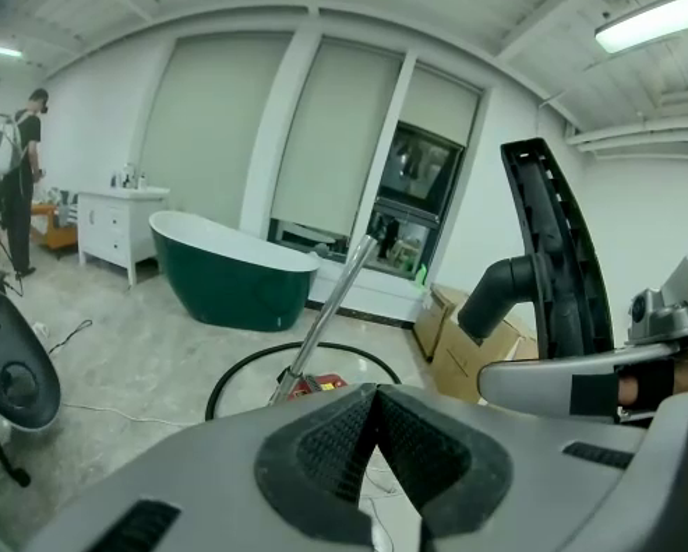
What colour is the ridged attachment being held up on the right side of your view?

The ridged attachment is black.

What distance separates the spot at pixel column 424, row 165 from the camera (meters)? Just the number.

1.80

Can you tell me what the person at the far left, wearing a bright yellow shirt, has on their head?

The person at the far left has a dark cap on, but their shirt is black rather than bright yellow.

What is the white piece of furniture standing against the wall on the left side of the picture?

It is a white cabinet with drawers, standing on short legs.

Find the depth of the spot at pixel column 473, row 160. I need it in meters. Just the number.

1.53

